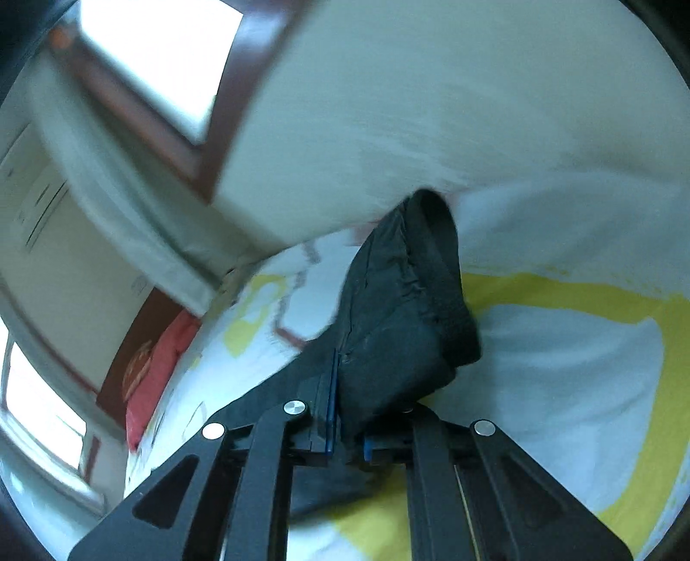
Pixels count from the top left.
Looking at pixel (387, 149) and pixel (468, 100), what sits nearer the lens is pixel (468, 100).
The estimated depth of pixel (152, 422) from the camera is 97.1 centimetres.
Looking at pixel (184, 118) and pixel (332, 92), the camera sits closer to pixel (332, 92).
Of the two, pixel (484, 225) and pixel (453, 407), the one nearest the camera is pixel (453, 407).
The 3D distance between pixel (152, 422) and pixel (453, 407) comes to 149.5 centimetres.
